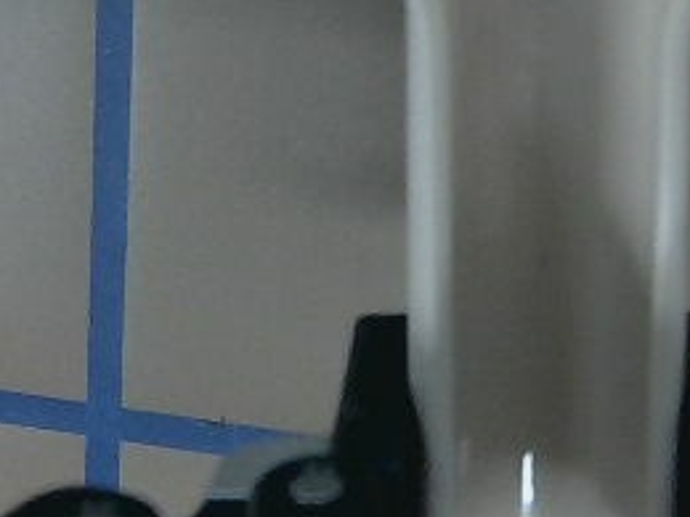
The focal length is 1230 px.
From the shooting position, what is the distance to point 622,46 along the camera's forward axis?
143 mm

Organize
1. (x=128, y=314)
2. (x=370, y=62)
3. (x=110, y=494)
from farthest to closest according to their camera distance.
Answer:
(x=128, y=314) > (x=370, y=62) > (x=110, y=494)

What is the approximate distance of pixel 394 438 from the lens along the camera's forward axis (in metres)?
0.13

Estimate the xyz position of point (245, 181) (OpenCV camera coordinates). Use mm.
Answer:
(-26, -20, 326)

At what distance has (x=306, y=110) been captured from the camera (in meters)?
0.32

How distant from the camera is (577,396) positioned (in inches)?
5.88

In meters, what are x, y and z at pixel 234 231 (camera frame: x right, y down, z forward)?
(-0.029, -0.007, 0.329)

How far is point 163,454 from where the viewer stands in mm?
345

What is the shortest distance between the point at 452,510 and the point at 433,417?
0.01 m

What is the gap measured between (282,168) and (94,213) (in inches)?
2.11

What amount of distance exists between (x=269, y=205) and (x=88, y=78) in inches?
2.31

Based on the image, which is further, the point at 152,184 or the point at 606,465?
the point at 152,184

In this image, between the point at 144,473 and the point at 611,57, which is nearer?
the point at 611,57

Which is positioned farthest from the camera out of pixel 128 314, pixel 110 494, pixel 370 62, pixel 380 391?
pixel 128 314

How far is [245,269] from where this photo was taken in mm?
331

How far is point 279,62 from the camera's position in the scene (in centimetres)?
31.6

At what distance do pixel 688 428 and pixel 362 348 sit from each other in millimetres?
37

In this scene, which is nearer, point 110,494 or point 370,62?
point 110,494

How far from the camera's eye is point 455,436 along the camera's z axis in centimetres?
14.6

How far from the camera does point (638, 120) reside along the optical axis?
0.14 metres

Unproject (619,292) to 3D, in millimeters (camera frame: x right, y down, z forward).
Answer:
(32, 4, 145)

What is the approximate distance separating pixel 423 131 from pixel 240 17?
18.3 centimetres

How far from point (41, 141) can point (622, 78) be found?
8.73 inches
